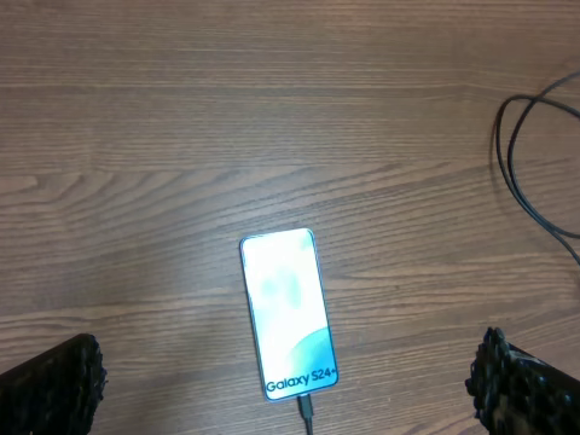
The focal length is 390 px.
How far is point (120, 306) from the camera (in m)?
0.356
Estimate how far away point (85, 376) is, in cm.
8.8
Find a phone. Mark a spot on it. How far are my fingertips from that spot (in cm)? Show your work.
Where the fingertips would meet: pixel (290, 357), depth ≈ 9.5 cm
Phone: pixel (284, 285), depth ≈ 38.9 cm
Ahead = object depth − fingertip depth = 38.9 − 9.5 = 29.4 cm
Right of the fingertips ≈ -0.9 cm
Down from the fingertips ≈ 3.3 cm
Straight-line distance = √(ahead² + right² + down²) = √(29.4² + (-0.9)² + 3.3²) = 29.6 cm
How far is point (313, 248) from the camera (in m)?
0.403
